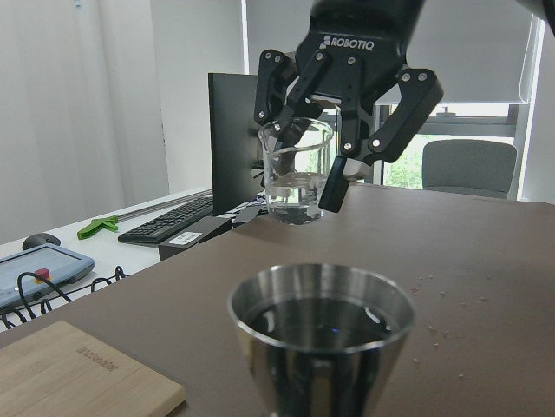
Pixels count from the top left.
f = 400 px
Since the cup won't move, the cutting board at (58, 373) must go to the right in the image to meet it.
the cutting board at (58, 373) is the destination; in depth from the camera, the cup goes farther
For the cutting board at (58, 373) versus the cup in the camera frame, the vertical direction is down.
